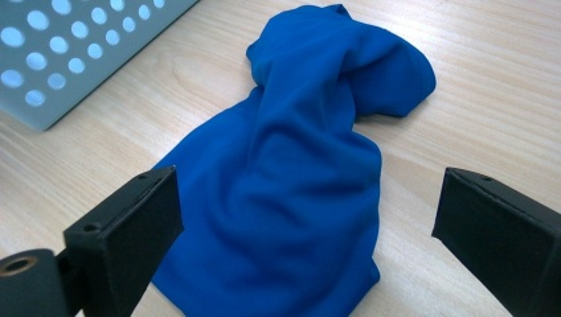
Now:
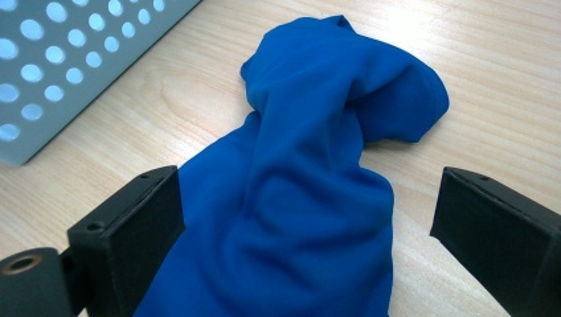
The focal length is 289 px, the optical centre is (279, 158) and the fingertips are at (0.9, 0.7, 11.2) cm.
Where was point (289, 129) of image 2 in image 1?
[288, 93]
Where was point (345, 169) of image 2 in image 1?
[339, 132]
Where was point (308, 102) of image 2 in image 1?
[306, 72]
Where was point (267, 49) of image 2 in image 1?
[271, 30]
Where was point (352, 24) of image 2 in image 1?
[350, 12]
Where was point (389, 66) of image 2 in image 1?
[379, 45]
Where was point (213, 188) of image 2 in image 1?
[219, 147]
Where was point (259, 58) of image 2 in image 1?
[264, 39]
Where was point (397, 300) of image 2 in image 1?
[382, 250]
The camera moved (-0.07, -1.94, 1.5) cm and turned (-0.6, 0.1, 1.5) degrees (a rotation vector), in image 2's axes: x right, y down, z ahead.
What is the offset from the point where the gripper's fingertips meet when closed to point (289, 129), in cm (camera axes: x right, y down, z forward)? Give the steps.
In image 1: (288, 93)
Lens distortion: small
Without the rotation = (288, 93) rotated by (0.6, -0.1, -1.5) degrees = (286, 90)
Shift in y = 90 − 129 = -39 px
Pixels from centre = 90 − 158 = -68 px
Depth = (focal length × move down − pixels from centre × move ahead) / shift = (289 × (-1.94) − (-68) × 1.5) / (-39) = (-560.66 − (-102)) / (-39) = -458.66 / (-39) = 11.8 cm
Right of the camera = (x − centre x) × depth / focal length = (289 − 279) × 11.8 / 289 = 0.4 cm
Down from the camera = (y − centre y) × depth / focal length = (129 − 158) × 11.8 / 289 = -1.2 cm
From the fingertips = (right, down, depth) − fingertips = (0.4, -1.2, 11.8) − (0.9, 0.7, 11.2) = (-0.5, -1.9, 0.6) cm
If I closed now, would that point be between the fingertips? maybe
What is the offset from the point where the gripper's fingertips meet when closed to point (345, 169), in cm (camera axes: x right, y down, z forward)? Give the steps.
In image 1: (339, 132)
Lens distortion: small
Without the rotation = (339, 132) rotated by (0.6, -0.1, -1.5) degrees = (338, 127)
Shift in y = 127 − 169 = -42 px
Pixels from centre = 127 − 158 = -31 px
Depth = (focal length × move down − pixels from centre × move ahead) / shift = (289 × (-1.94) − (-31) × 1.5) / (-42) = (-560.66 − (-46.5)) / (-42) = -514.16 / (-42) = 12.2 cm
Right of the camera = (x − centre x) × depth / focal length = (345 − 279) × 12.2 / 289 = 2.8 cm
Down from the camera = (y − centre y) × depth / focal length = (169 − 158) × 12.2 / 289 = 0.5 cm
From the fingertips = (right, down, depth) − fingertips = (2.8, 0.5, 12.2) − (0.9, 0.7, 11.2) = (1.9, -0.2, 1.0) cm
If I closed now, would that point be between the fingertips? maybe
